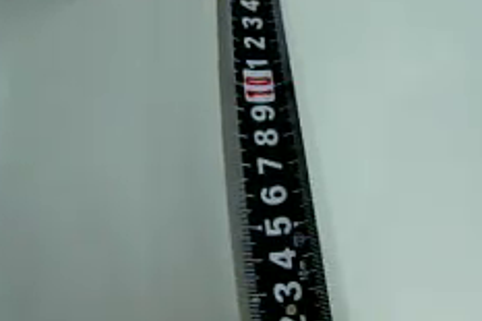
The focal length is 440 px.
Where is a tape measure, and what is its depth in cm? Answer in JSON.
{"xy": [284, 286], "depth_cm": 11.4}
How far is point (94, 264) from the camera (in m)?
0.13
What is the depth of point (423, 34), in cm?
16.4
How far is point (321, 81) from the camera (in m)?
0.16
